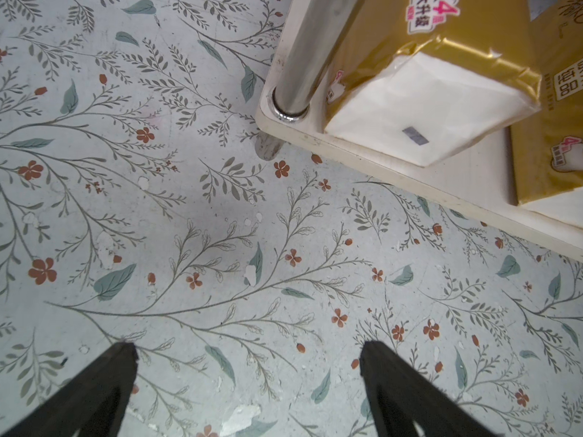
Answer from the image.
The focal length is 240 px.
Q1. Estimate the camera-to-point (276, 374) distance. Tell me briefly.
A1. Close to 19.1 cm.

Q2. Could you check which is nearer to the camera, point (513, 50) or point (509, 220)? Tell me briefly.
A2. Point (513, 50) is closer to the camera.

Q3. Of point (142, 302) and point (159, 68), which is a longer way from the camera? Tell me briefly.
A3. Point (159, 68) is the farther one.

